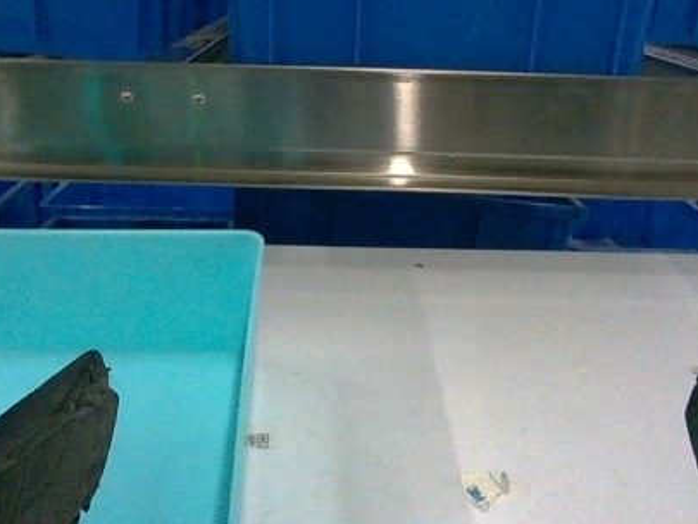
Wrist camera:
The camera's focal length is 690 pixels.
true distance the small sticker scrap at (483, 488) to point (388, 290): 8.1 in.
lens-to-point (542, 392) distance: 19.3 in.
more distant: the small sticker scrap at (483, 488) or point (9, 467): The small sticker scrap at (483, 488).
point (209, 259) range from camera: 18.3 in.
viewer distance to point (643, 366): 20.6 in.
